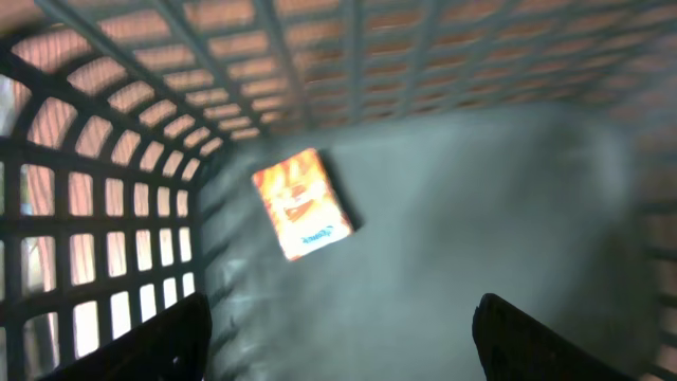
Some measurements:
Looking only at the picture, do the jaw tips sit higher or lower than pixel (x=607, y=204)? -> Lower.
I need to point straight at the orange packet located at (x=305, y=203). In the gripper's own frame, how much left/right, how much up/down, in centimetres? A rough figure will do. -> Left by 3 cm, down by 5 cm.
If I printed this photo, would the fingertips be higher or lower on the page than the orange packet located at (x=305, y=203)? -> Lower.
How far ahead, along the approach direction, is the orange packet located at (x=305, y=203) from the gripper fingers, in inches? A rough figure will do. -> 6 in.
